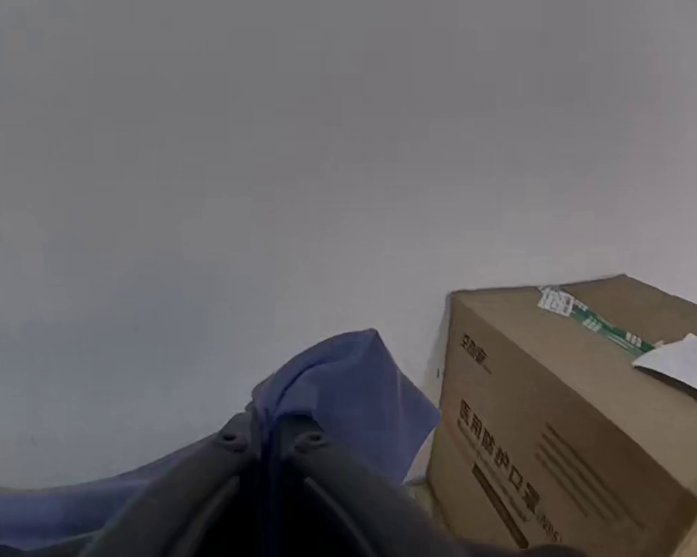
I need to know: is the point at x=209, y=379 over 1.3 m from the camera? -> no
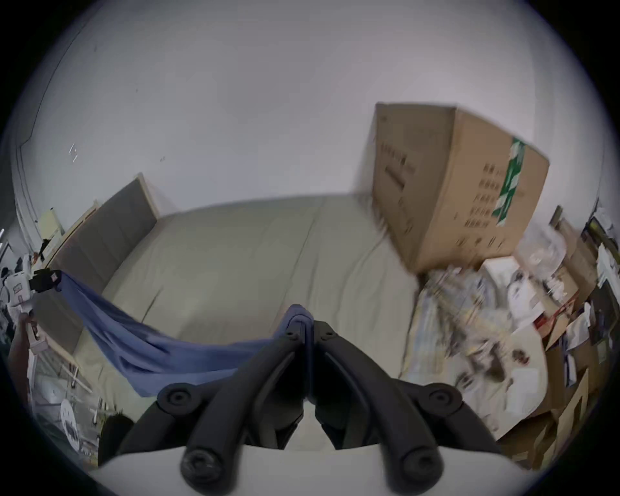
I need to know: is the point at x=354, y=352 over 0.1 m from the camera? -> no
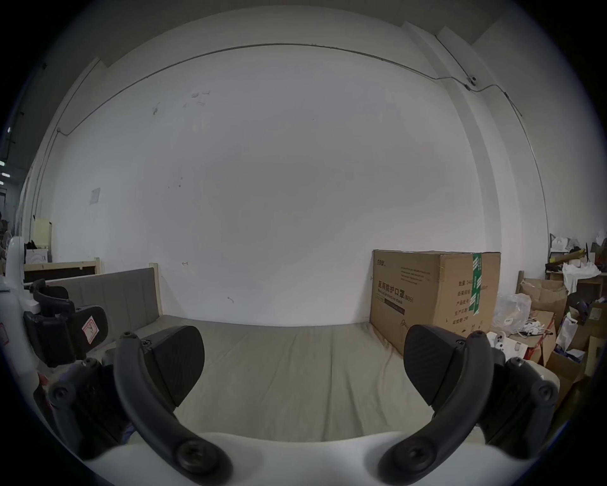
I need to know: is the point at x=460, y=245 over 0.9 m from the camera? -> yes
